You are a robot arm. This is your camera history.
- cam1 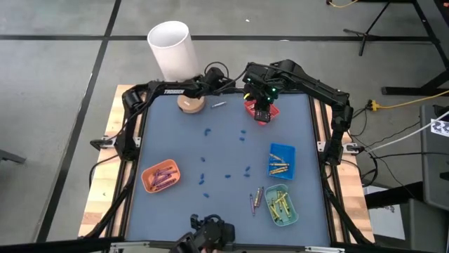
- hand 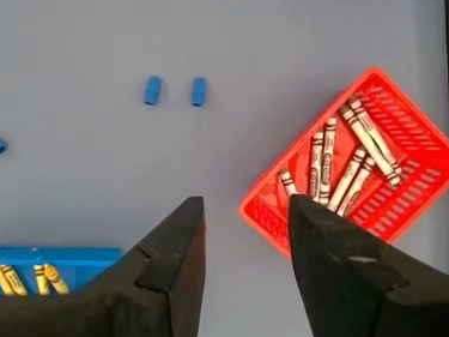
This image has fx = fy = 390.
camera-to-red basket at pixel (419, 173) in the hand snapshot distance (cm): 34
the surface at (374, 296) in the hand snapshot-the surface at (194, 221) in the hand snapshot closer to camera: surface at (374, 296) in the hand snapshot
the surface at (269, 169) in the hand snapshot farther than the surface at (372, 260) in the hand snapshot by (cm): 25
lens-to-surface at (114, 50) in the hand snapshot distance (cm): 33
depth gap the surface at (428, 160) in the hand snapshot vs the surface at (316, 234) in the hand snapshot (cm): 25
